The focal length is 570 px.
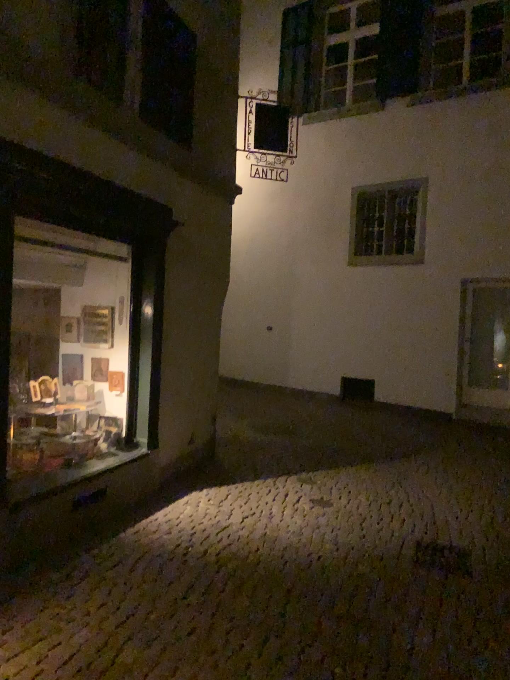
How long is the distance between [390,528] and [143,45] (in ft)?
14.1

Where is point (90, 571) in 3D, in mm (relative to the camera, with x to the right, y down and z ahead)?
(-969, 1413, 3357)

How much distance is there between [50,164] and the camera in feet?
11.1

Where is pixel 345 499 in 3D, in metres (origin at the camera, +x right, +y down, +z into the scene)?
(0.79, 1.45, 4.92)

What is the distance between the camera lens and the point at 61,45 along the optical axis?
358cm

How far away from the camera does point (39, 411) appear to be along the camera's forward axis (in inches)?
167

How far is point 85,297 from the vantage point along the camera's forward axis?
483 cm

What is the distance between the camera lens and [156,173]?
478 cm

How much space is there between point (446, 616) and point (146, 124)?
13.3ft

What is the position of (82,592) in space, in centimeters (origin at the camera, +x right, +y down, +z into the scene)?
(-94, 142, 310)

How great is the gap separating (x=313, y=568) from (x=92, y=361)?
249cm

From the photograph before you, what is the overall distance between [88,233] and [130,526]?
2.15 metres

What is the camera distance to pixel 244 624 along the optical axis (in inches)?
115

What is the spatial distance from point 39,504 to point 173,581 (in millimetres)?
961

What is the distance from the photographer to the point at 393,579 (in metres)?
3.57

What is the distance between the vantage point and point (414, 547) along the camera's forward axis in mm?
4086

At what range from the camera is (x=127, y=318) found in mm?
4762

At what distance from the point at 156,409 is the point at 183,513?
986 millimetres
